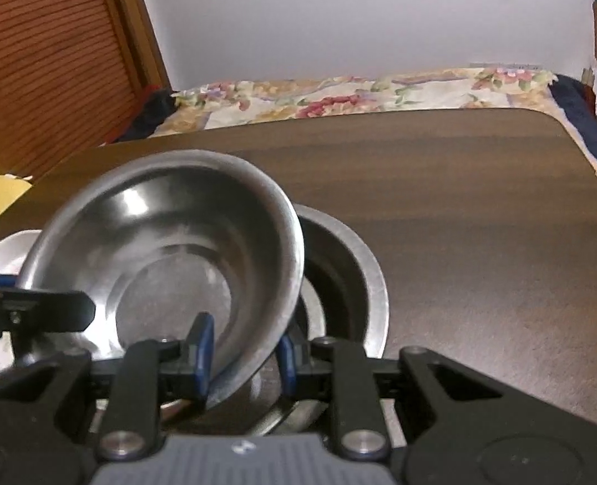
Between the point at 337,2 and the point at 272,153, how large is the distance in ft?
6.008

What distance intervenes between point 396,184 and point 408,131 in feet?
0.333

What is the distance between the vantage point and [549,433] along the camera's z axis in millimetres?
53

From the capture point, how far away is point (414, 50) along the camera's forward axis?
1.904 meters

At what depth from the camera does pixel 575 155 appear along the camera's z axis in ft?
1.011

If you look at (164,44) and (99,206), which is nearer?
(99,206)

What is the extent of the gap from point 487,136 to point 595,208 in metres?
0.140

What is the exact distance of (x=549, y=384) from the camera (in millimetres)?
163

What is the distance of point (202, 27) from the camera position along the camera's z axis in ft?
6.793

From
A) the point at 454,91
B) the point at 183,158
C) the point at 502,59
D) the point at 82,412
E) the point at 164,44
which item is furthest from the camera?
the point at 164,44

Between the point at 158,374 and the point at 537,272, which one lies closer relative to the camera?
the point at 158,374

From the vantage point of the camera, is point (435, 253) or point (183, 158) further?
point (435, 253)

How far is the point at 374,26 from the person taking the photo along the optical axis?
1.875 m

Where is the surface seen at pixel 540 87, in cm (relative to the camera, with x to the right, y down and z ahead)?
(79.2, -47.7, 108.9)

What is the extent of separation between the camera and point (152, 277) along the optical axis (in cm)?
18.9

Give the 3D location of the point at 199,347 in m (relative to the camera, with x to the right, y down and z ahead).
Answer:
(-0.027, 0.029, 0.110)

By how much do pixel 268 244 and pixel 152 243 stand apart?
2.75 inches

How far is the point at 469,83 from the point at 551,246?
1.177 metres

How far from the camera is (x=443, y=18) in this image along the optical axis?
1.757 metres

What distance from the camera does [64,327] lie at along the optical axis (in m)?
0.153

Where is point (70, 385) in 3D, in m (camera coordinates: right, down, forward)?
(-0.045, 0.030, 0.070)

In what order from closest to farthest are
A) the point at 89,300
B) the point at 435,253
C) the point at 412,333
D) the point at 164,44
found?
1. the point at 89,300
2. the point at 412,333
3. the point at 435,253
4. the point at 164,44

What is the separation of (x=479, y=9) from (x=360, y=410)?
218.5 cm
